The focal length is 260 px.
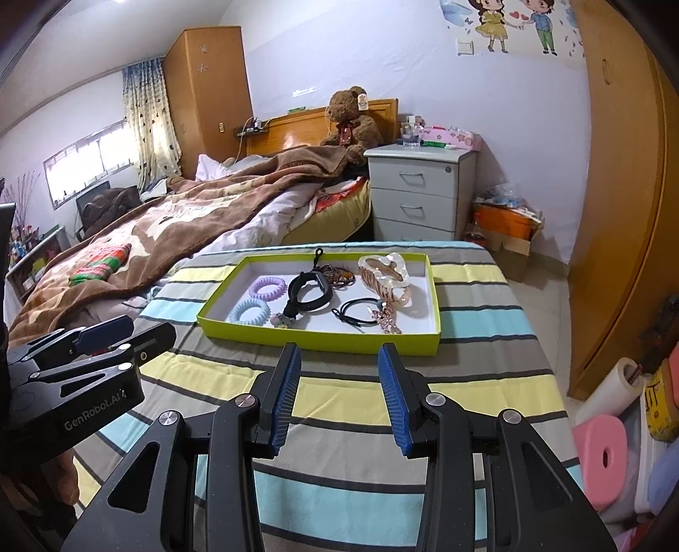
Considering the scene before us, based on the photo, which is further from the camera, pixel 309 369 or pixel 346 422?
pixel 309 369

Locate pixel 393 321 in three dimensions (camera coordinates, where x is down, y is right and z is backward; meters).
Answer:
(0.041, 0.064, -0.294)

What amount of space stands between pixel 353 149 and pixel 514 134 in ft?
2.731

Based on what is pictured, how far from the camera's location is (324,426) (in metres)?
0.201

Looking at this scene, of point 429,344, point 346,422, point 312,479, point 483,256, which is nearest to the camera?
point 312,479

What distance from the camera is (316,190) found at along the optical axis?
1.043 metres

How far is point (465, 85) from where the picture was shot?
926 millimetres

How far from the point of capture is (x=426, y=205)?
0.979m

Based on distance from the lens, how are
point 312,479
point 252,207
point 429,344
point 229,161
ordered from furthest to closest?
point 229,161 → point 252,207 → point 429,344 → point 312,479

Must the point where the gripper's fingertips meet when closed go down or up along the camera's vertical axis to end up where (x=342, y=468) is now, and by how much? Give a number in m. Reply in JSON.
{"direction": "down", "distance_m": 0.106}

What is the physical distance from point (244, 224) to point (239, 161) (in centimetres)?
138.3

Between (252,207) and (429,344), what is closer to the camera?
(429,344)

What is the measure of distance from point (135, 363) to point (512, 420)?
0.168m

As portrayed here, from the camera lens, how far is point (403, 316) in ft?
0.979

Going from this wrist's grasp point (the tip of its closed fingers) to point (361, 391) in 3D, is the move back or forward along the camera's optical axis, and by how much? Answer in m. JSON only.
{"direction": "forward", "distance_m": 0.097}

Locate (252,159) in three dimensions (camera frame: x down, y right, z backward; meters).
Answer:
(-1.001, -0.678, -1.822)

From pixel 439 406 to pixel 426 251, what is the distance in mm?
374

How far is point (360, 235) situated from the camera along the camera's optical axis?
50.07 inches

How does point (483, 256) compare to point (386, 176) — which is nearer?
point (483, 256)

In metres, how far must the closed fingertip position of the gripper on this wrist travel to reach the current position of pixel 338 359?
0.137

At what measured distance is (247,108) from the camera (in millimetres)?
1889

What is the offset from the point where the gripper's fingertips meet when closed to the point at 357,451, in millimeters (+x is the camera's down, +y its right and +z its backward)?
(97, 15, -50)

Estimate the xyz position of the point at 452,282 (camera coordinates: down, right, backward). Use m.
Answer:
(-0.005, 0.160, -0.341)

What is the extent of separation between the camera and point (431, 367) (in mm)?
237

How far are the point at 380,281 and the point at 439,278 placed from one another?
0.357 feet

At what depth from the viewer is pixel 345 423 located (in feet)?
0.661

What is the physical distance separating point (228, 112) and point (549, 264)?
2.648 m
